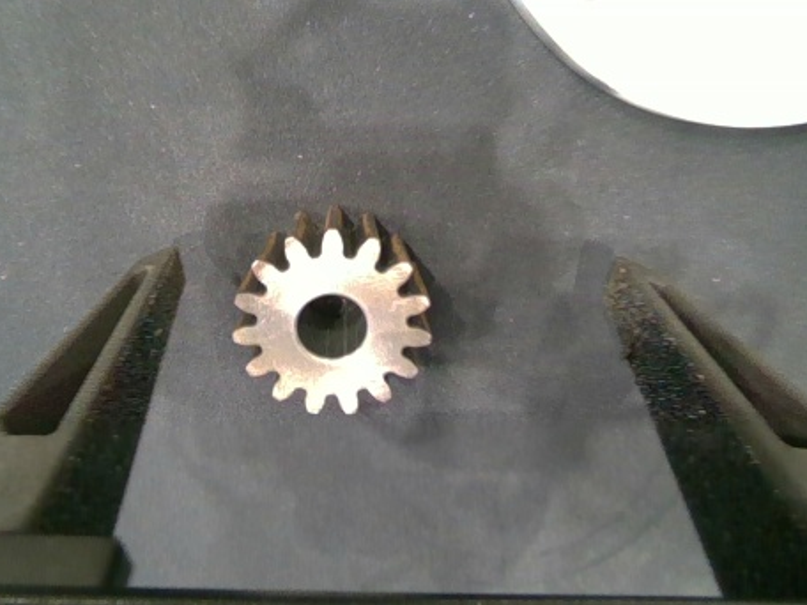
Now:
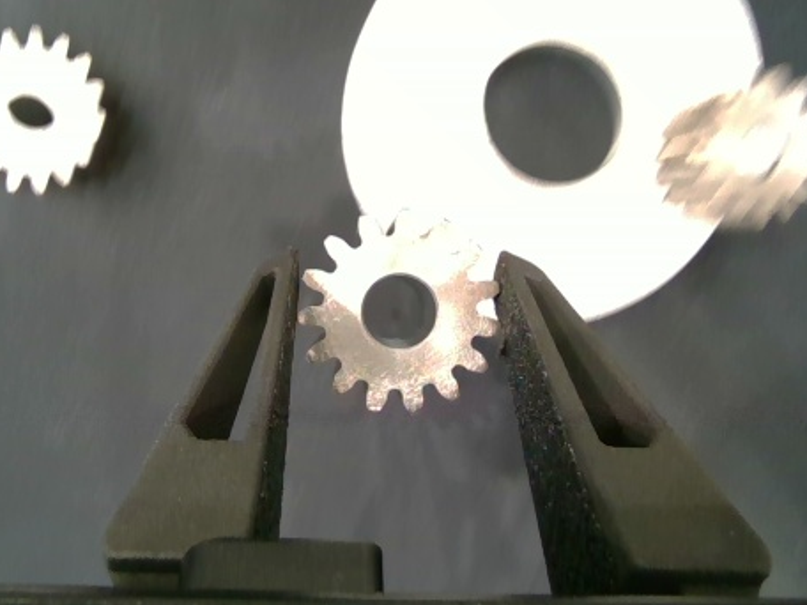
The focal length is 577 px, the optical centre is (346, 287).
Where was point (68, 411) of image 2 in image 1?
[8, 250]
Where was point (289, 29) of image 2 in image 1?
out of view
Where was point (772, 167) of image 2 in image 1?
out of view
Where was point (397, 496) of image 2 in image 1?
[471, 384]
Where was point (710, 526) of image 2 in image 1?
on the gripper
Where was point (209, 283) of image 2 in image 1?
[210, 59]
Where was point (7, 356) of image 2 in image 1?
out of view
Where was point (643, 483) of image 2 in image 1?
on the gripper
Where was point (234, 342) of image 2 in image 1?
on the gripper
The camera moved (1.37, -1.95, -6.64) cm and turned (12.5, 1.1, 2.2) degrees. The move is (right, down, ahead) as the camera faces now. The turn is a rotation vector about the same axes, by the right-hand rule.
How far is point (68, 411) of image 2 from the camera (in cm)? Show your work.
Match in image 1: (8, 250)
Lens distortion: small
Corrected for the turn = (8, 250) rotated by (-12.5, -1.1, -2.2) degrees = (-10, 391)
Shift in x = -10 - 68 = -78 px
Pixels from centre = -10 - 346 = -356 px
Depth = (focal length * move right - pixels from centre * move ahead) / shift = (577 * 1.37 - (-356) * (-6.64)) / (-78) = (790.49 - 2363.84) / (-78) = -1573.35 / (-78) = 20.2 cm
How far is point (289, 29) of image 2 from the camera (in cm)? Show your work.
Match in image 1: out of view, so can't triangulate
Estimated depth ≈ 19.1 cm
